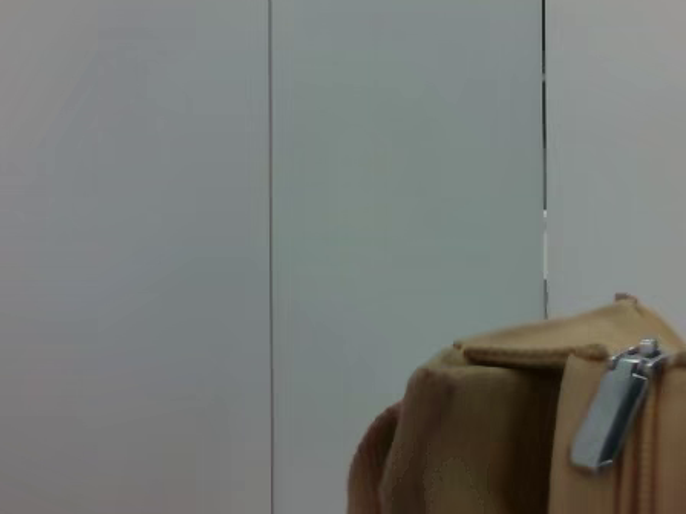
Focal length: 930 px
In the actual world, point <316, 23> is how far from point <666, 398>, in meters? 0.48 m
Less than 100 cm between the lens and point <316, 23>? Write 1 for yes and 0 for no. 1
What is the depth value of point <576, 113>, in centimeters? 90 cm
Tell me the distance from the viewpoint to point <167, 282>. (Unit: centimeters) 54 cm
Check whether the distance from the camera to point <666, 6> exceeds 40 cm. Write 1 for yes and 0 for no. 1
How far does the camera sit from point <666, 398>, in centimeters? 20 cm
